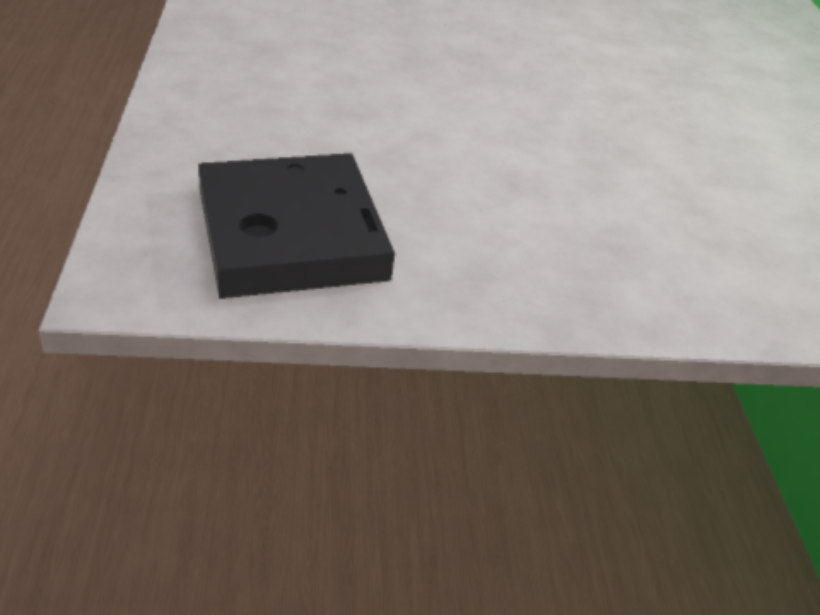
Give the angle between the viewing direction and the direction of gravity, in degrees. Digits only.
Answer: 48
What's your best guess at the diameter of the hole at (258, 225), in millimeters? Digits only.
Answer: 37
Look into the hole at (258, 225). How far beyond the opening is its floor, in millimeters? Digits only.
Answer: 15
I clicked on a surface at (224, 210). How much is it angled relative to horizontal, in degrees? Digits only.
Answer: 0
